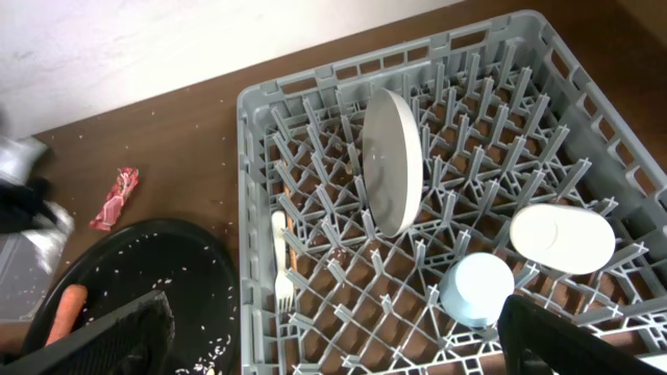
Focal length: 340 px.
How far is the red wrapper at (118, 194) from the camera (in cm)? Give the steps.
True span ≈ 12.8 cm
Endpoints: (100, 229), (132, 168)
Span in the image = √((132 - 100)² + (229 - 168)²) = 69 px
Distance from the camera = focal length × true span / span in the image = 340 × 12.8 / 69 = 63.1 cm
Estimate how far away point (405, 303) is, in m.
0.441
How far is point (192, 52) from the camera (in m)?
0.703
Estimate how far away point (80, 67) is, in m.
0.687
